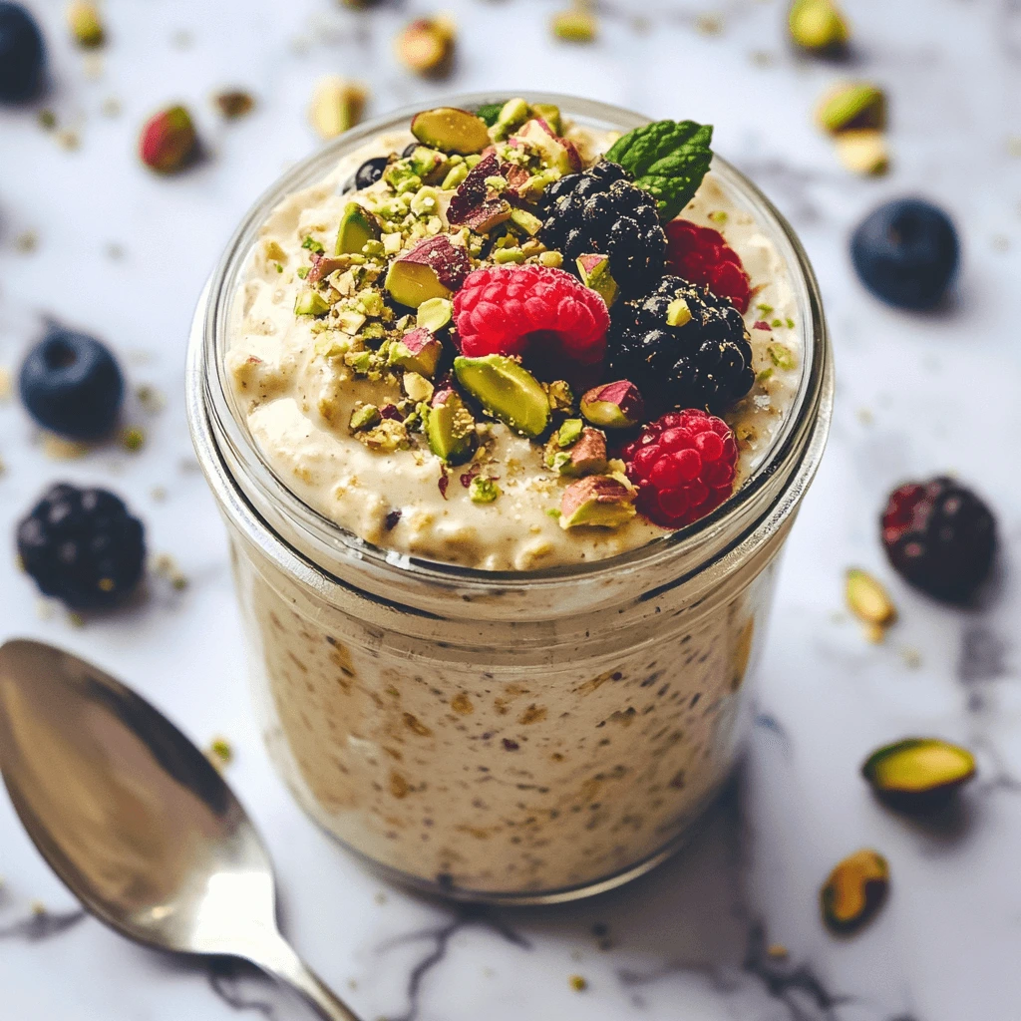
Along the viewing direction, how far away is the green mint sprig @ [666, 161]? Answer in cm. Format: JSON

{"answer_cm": 28.3}

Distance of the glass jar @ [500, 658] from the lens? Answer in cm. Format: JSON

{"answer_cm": 26.5}

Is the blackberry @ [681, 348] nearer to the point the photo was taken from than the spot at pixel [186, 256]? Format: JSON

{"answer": true}

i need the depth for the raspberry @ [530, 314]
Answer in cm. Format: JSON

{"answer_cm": 25.9}

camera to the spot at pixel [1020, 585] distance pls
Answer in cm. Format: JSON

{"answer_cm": 36.4}

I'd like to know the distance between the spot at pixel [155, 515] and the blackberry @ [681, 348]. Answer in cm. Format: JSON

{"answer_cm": 14.1}

